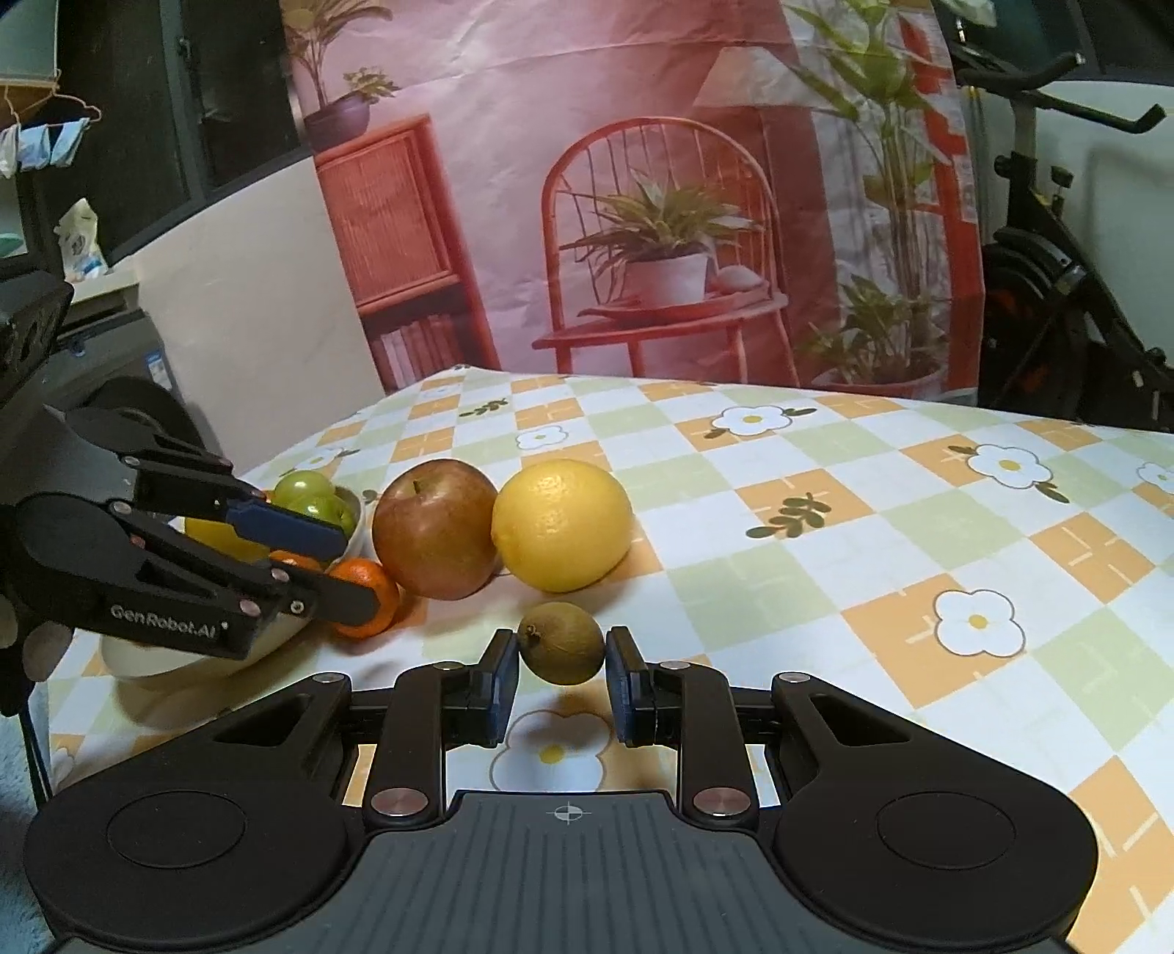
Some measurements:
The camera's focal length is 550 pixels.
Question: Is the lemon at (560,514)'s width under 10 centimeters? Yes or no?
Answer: yes

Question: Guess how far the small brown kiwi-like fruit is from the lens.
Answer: 14.5 centimeters

